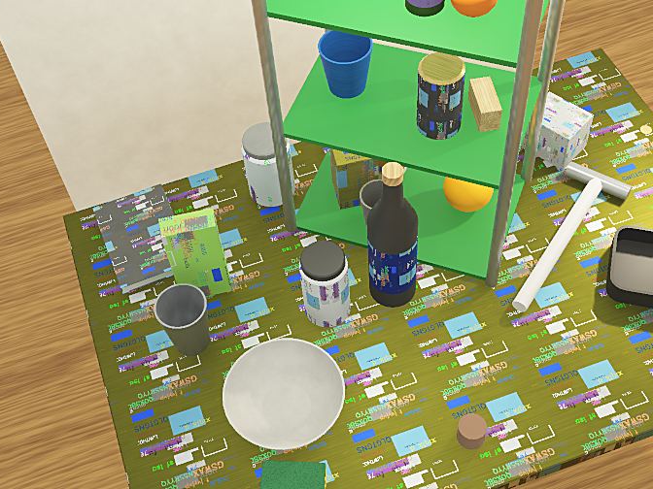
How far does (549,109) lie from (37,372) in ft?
4.300

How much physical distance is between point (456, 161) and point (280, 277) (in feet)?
1.233

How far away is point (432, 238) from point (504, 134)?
25.8cm

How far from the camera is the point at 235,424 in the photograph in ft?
4.559

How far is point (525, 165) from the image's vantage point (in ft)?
5.364

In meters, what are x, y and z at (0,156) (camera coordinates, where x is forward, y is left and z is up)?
(2.606, 0.908, 0.245)

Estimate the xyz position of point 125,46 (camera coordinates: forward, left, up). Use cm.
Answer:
(181.1, 38.7, 38.3)

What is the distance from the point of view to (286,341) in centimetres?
145.6

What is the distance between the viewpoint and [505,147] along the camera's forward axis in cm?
128.1

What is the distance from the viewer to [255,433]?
55.28 inches

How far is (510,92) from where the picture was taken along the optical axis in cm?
146.2

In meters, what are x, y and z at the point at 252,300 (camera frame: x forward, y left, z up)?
(1.562, 0.123, -0.093)

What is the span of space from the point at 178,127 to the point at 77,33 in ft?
1.131

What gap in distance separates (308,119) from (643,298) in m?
0.593

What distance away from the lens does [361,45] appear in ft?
4.776

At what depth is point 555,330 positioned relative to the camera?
149.8 cm

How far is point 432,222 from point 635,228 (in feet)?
1.074

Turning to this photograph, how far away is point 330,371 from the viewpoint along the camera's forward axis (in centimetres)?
143.8
